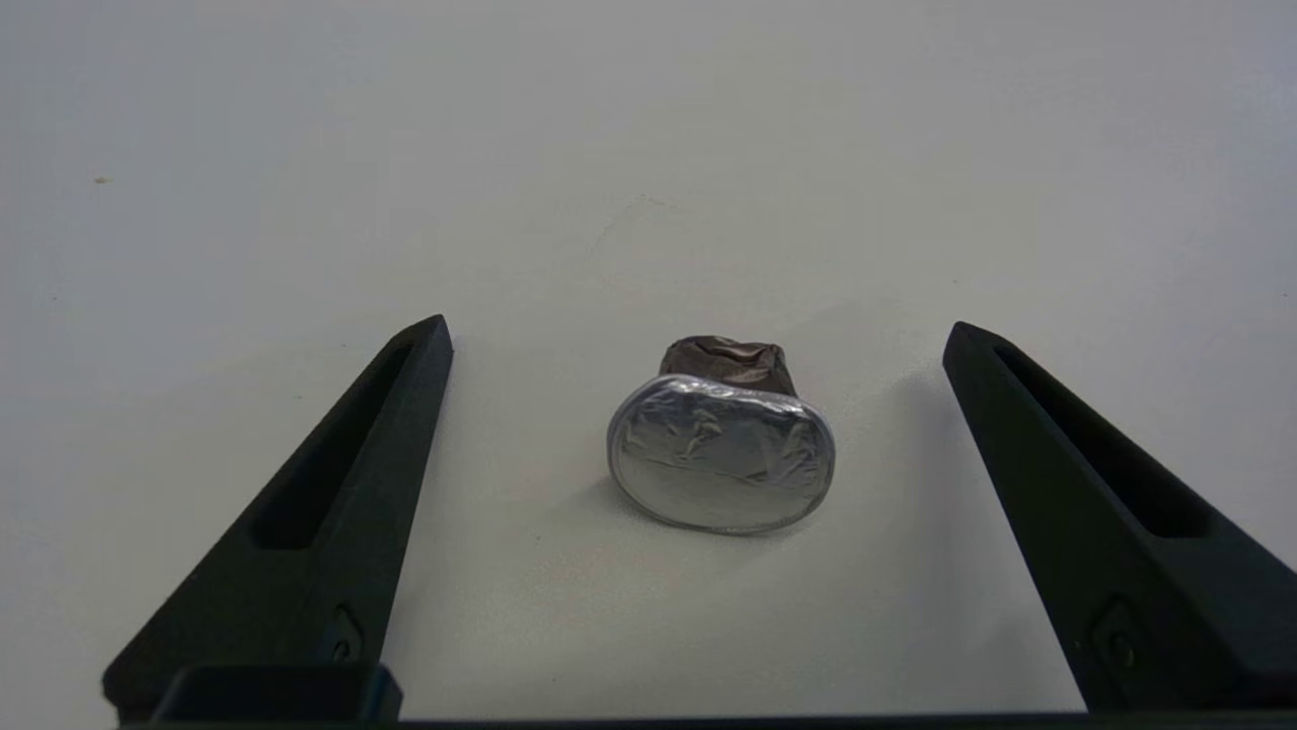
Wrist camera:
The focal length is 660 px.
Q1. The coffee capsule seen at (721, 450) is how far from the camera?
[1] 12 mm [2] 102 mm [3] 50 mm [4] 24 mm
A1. [2] 102 mm

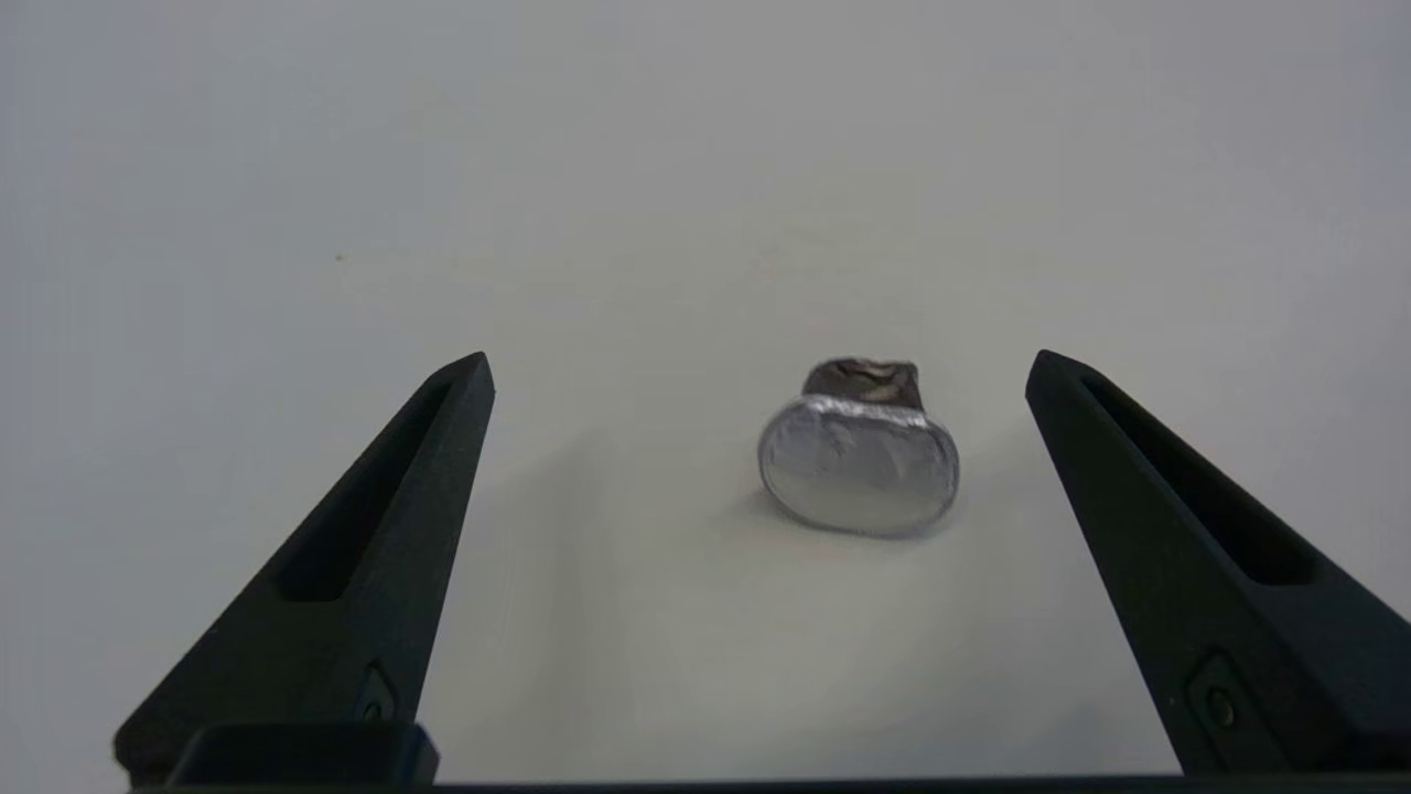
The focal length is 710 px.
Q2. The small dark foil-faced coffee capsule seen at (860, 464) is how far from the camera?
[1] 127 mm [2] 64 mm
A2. [1] 127 mm

